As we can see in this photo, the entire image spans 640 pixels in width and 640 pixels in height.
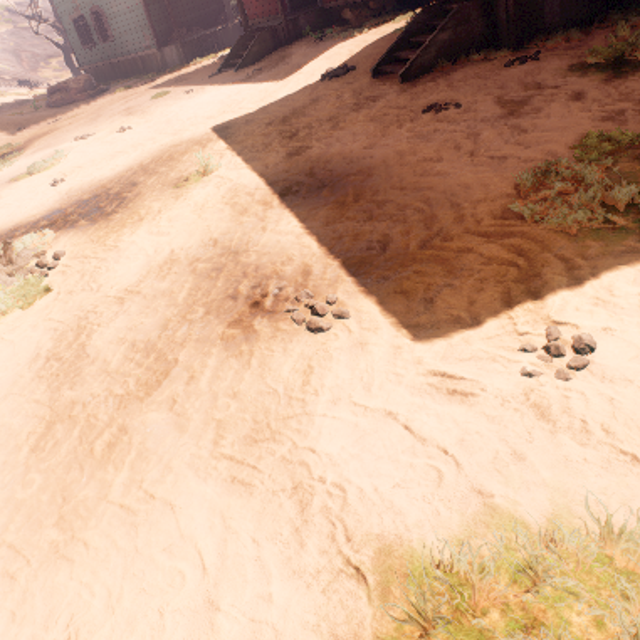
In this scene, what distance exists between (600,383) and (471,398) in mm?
674

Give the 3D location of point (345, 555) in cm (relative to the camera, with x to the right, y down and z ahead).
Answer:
(9, 109, 265)

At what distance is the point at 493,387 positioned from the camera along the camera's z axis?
11.0 feet

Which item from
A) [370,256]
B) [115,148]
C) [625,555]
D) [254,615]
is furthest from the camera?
[115,148]

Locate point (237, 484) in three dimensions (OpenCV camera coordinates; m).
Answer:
(-0.50, 0.95, 3.15)

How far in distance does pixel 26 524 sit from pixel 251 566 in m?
1.54

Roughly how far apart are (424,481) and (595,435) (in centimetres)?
87

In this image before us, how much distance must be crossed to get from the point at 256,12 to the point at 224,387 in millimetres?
19951

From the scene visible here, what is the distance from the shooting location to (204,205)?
6907mm

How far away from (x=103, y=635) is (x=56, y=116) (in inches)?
889

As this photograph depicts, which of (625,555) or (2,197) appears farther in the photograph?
(2,197)

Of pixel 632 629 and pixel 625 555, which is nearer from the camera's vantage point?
pixel 632 629

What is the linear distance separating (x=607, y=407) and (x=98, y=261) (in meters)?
5.40

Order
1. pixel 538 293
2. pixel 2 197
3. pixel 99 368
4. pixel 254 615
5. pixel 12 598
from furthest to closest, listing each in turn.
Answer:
pixel 2 197 > pixel 99 368 > pixel 538 293 > pixel 12 598 > pixel 254 615

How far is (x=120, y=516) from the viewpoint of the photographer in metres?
3.10

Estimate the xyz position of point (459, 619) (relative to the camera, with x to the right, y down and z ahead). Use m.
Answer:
(0.54, 1.20, 2.38)

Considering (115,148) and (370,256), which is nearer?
(370,256)

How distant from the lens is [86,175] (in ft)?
32.8

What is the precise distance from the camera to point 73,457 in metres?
3.57

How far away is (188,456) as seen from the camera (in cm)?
339

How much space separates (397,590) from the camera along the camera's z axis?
2.51 m

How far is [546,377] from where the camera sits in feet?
11.0

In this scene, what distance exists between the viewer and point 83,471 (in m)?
3.45
